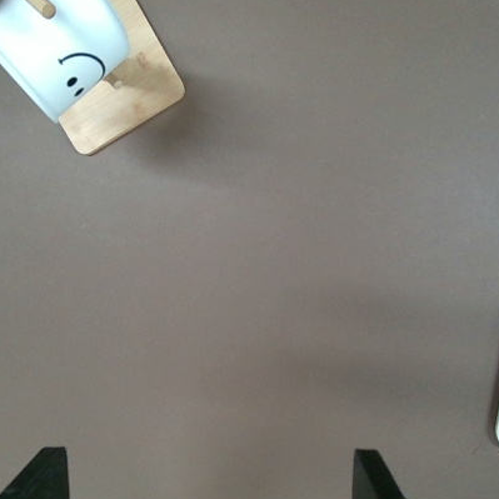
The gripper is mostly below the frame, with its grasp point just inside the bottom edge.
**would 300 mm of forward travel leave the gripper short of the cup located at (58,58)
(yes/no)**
No.

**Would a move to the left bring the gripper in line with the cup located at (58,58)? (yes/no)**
Yes.

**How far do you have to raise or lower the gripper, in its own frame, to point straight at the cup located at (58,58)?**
210 mm up.

